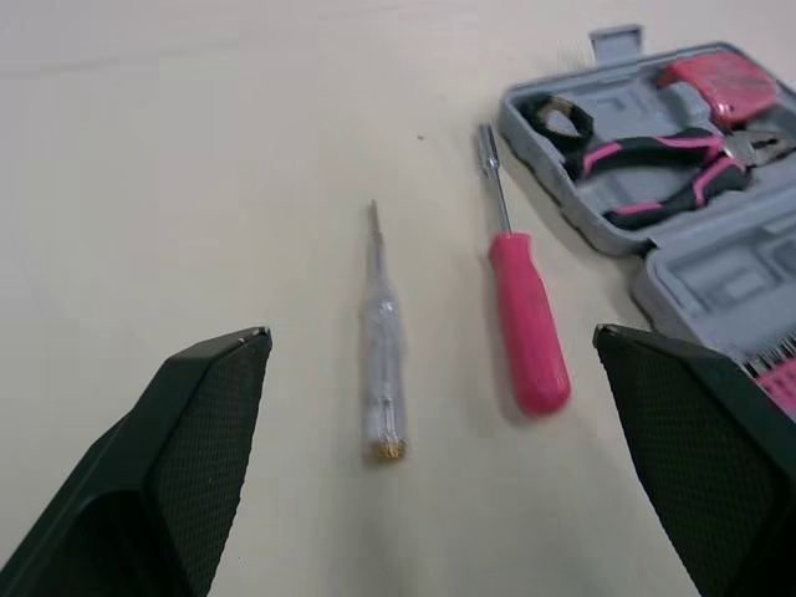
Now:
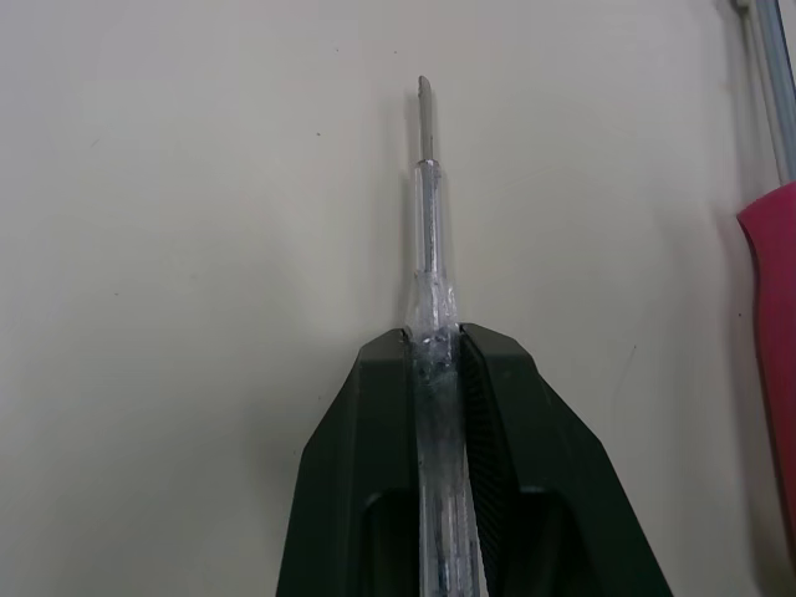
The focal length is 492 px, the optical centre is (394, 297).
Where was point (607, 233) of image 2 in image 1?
[439, 286]
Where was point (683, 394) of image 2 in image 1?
[487, 355]
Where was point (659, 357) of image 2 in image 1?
[473, 339]
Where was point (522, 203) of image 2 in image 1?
[396, 276]
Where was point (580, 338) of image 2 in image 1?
[432, 334]
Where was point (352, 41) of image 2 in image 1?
[302, 210]
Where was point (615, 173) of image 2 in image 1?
[440, 260]
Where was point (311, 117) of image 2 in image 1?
[284, 245]
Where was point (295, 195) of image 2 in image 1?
[279, 280]
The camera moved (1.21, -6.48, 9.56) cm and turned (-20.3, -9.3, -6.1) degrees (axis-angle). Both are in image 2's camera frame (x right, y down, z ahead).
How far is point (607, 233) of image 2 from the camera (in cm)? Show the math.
Match in image 1: (439, 286)
Lens distortion: small
Corrected for the turn = (439, 286) rotated by (20.3, 9.3, 6.1) degrees = (540, 109)
Disparity in y = 109 - 233 = -124 px
Pixels from centre = 109 - 297 = -188 px
Depth = (focal length · move down - pixels from centre · move ahead) / disparity = (492 · (-6.48) - (-188) · 9.56) / (-124) = (-3188.16 - (-1797.28)) / (-124) = -1390.88 / (-124) = 11.2 cm
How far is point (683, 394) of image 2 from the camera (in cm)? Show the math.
Match in image 1: (487, 355)
Lens distortion: small
Corrected for the turn = (487, 355) rotated by (20.3, 9.3, 6.1) degrees = (579, 192)
Disparity in y = 192 - 394 = -202 px
Pixels from centre = 192 - 297 = -105 px
Depth = (focal length · move down - pixels from centre · move ahead) / disparity = (492 · (-6.48) - (-105) · 9.56) / (-202) = (-3188.16 - (-1003.8)) / (-202) = -2184.36 / (-202) = 10.8 cm
